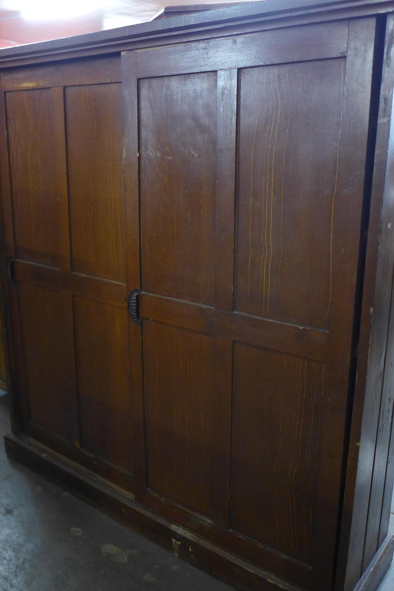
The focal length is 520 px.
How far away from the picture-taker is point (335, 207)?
1232 mm

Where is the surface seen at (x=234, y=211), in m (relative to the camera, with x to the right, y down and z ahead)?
(0.10, -0.23, 1.41)

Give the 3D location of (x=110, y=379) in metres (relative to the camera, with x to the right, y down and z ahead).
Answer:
(-0.32, 0.31, 1.91)

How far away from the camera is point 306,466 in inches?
55.6

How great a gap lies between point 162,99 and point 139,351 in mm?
793

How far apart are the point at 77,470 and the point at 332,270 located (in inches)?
55.2

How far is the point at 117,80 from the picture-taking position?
1.63 m

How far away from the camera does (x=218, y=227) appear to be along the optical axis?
4.77ft

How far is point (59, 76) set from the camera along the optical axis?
180 cm

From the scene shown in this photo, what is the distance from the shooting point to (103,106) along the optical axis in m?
1.70

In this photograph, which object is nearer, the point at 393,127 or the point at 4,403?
the point at 393,127

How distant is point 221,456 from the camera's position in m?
1.60

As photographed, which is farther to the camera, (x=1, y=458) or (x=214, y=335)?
(x=1, y=458)

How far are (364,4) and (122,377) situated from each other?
52.7 inches

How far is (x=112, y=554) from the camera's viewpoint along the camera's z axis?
1783mm

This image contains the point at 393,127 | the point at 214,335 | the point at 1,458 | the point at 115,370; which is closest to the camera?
the point at 393,127

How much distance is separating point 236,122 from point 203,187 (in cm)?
20

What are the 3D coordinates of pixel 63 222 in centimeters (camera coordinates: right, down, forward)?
(-49, -27, 192)

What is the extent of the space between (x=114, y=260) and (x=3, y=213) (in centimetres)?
66

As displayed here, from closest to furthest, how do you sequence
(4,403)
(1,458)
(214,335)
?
1. (214,335)
2. (1,458)
3. (4,403)

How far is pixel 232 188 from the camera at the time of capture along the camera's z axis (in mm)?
1404

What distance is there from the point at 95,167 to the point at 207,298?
0.62 m
